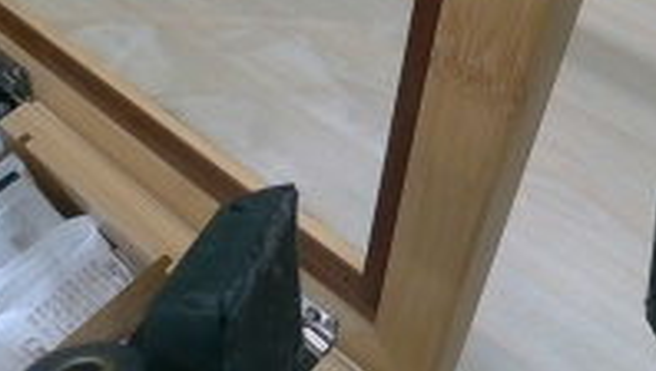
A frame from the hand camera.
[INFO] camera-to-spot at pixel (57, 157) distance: 9.0 in.
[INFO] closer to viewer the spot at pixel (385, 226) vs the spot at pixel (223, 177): The spot at pixel (385, 226).
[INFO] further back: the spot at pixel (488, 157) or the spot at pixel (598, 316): The spot at pixel (598, 316).
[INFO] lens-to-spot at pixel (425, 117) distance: 4.9 in.
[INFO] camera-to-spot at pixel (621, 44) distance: 12.8 in.
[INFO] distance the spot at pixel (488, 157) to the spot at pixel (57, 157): 6.1 in.
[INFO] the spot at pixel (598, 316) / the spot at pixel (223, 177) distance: 5.7 in.
